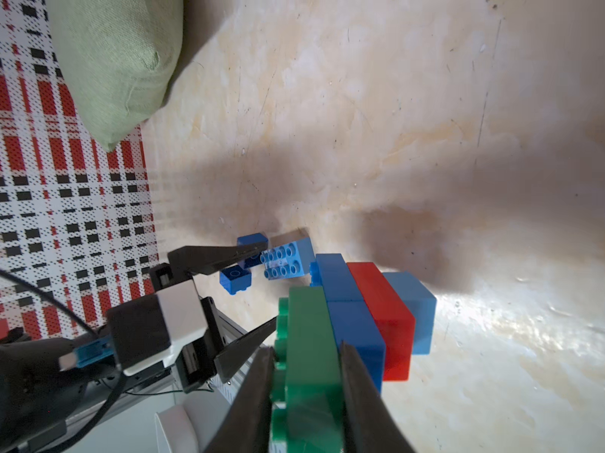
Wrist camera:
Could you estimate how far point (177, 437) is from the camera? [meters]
0.653
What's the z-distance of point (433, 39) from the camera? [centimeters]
15.1
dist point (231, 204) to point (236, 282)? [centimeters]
10.2
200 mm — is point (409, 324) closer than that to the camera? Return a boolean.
True
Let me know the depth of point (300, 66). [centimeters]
23.0
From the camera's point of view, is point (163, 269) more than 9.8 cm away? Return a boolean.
True
